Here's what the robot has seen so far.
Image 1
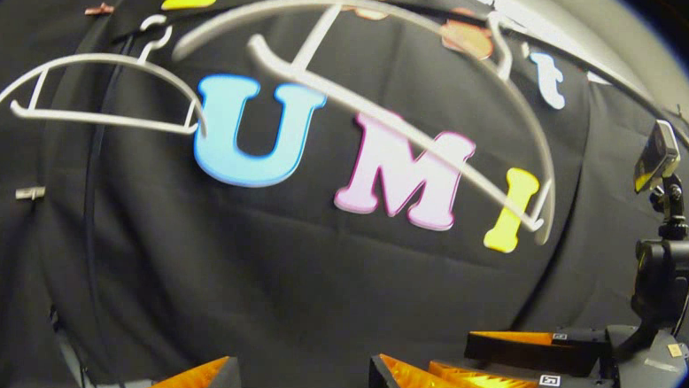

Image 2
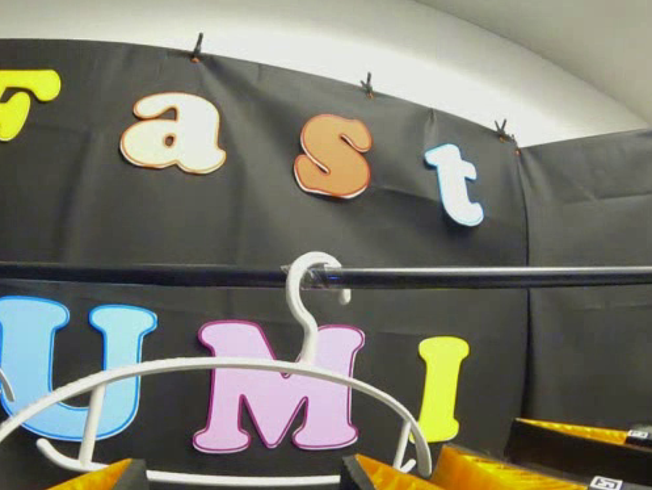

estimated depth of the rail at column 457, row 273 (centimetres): 30
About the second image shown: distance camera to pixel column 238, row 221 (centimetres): 88
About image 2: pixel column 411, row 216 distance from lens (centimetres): 102
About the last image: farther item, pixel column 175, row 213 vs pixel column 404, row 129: pixel column 404, row 129
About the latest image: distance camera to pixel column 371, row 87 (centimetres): 126
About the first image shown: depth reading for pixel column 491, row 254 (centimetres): 71
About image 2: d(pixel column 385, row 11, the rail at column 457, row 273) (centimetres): 197
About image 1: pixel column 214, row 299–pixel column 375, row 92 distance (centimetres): 74
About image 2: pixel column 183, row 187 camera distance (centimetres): 86
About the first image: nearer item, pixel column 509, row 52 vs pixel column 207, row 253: pixel column 207, row 253
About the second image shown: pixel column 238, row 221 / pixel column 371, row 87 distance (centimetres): 72
